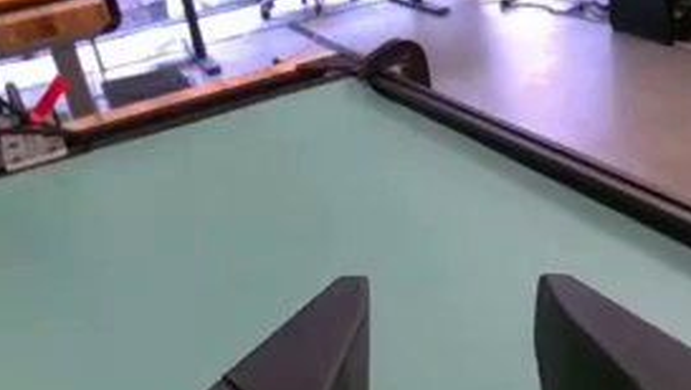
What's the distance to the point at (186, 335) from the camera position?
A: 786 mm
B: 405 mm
B

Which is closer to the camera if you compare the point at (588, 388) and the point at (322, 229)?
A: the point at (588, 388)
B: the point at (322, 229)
A

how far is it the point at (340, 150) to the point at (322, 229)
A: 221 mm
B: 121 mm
B

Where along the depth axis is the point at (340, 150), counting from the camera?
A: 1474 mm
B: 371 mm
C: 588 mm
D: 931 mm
C

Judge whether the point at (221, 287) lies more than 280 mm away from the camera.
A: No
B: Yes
B

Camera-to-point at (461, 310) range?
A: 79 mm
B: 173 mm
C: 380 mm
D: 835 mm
C

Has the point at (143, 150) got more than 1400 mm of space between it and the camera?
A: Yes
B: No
B

